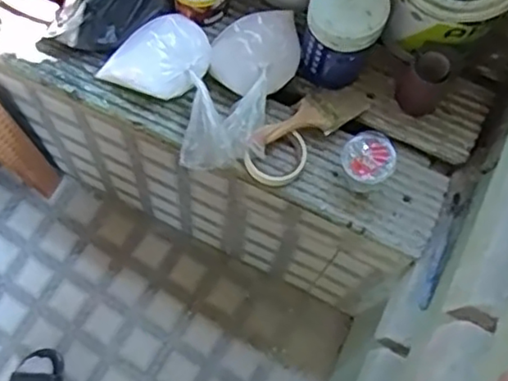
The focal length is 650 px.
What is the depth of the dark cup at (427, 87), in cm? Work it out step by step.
Edge pixels: (442, 52), (404, 113)
Real span ≈ 10.9 cm
Apparent span = sqrt((442 - 404)^2 + (113 - 52)^2) = 72 px
Depth = focal length * real span / apparent span = 650 * 10.9 / 72 = 98.4 cm
